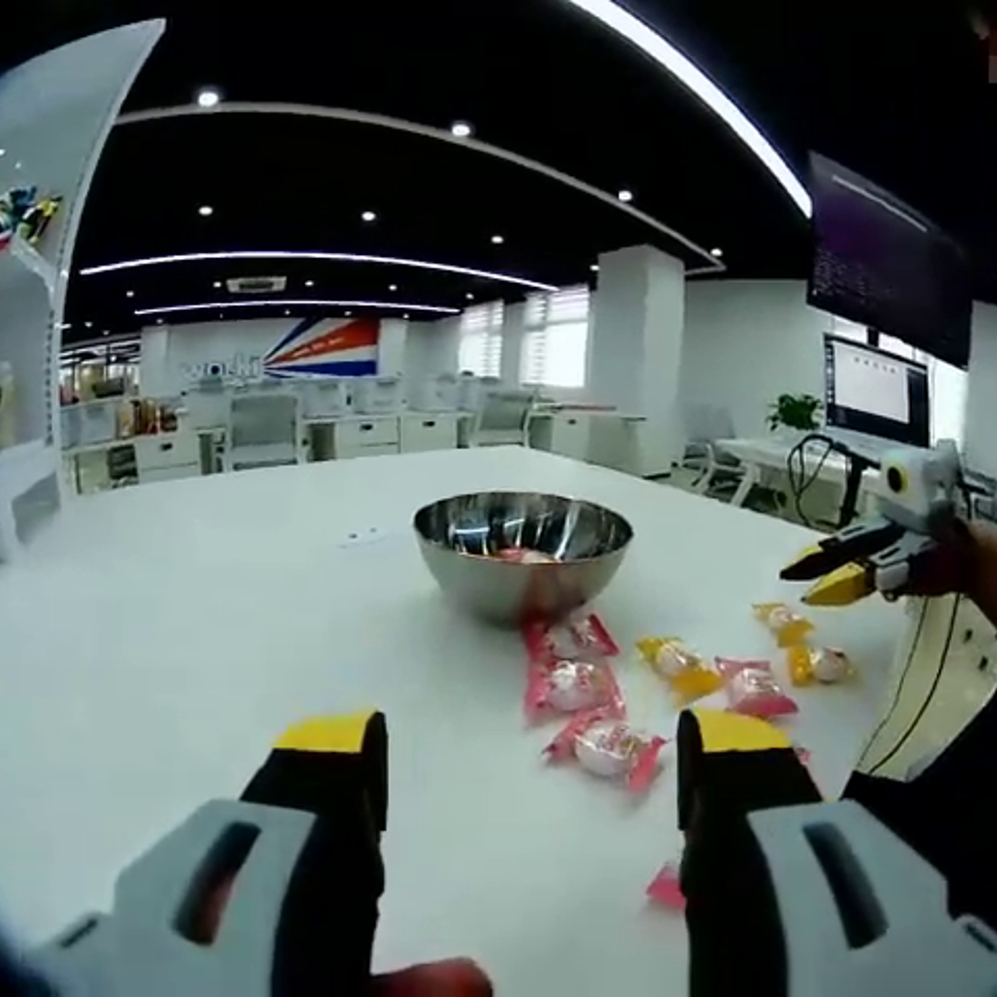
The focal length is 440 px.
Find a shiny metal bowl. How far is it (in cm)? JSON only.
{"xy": [466, 530], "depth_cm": 44.8}
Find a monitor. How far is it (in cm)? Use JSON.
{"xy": [863, 264], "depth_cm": 60.7}
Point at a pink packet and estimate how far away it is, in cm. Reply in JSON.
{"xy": [617, 752], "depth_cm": 21.9}
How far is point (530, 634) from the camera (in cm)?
35.8
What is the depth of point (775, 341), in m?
4.139
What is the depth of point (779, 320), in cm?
406.4
